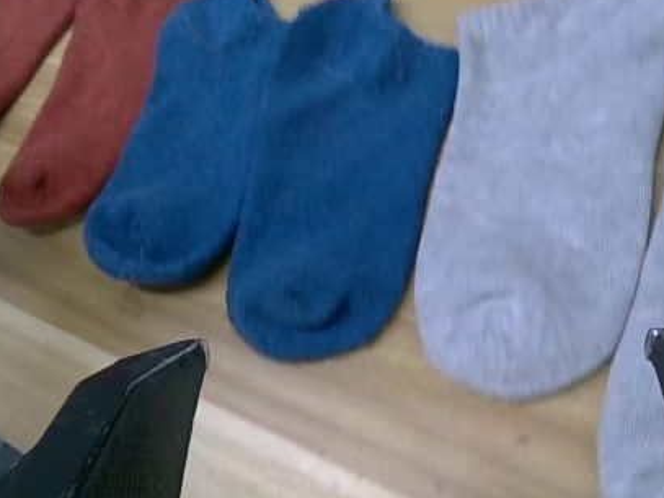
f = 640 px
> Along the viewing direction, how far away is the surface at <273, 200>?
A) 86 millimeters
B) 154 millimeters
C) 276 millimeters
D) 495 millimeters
C
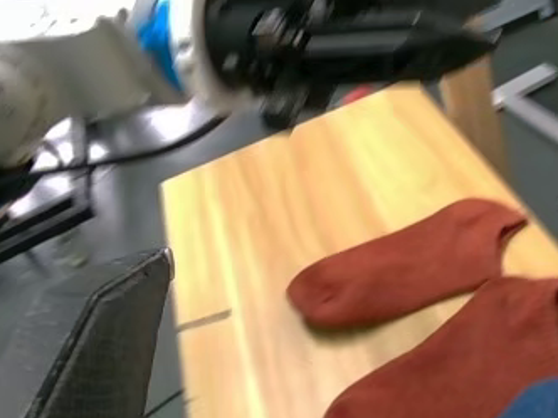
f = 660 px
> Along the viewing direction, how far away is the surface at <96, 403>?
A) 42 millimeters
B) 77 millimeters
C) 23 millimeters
B
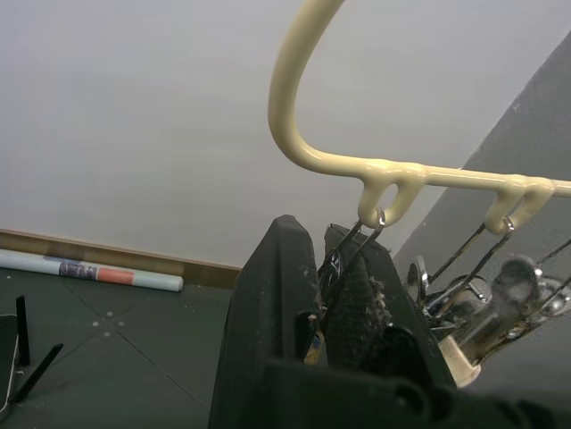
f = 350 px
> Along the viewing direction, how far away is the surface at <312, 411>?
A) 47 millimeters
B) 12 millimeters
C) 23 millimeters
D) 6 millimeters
A
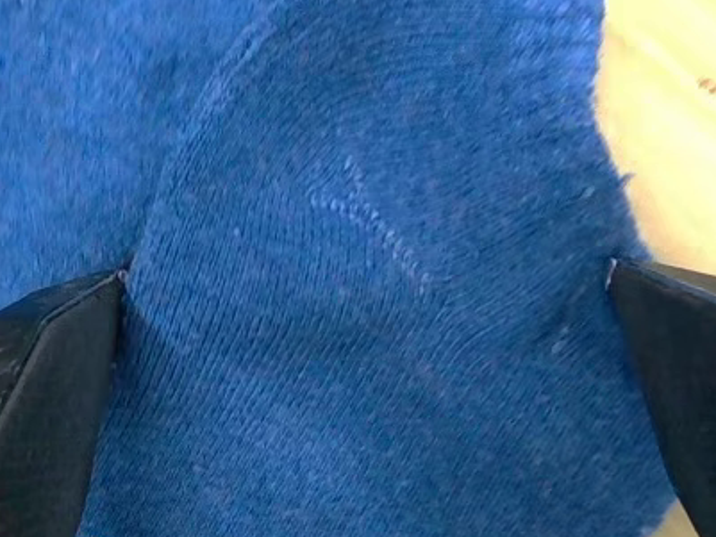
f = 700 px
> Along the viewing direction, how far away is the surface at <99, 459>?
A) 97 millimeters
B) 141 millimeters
A
